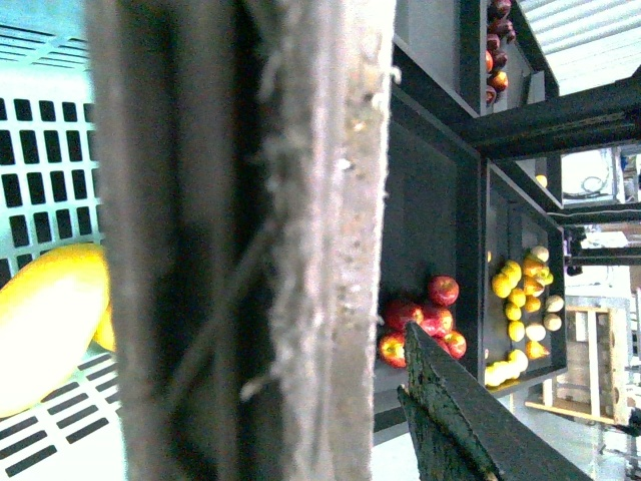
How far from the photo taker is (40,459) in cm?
22.0

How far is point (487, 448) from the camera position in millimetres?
62

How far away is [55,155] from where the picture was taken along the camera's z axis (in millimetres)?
263

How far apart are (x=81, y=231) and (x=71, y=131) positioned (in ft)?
0.224

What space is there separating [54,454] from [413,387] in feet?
0.771

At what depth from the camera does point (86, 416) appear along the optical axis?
0.785 feet

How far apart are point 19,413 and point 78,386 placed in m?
0.030

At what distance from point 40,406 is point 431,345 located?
24.1 centimetres

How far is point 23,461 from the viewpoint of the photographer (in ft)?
0.702

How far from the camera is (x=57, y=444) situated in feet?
0.745

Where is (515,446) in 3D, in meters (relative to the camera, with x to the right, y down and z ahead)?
(0.031, 0.032, 0.062)

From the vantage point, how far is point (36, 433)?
0.221 meters

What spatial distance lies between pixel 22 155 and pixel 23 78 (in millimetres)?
46

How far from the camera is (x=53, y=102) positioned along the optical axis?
258 millimetres

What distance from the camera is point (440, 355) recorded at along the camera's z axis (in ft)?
0.280

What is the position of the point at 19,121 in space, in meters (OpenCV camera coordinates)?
(-0.187, -0.077, 0.247)

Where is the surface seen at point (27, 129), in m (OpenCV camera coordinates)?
(-0.185, -0.073, 0.250)
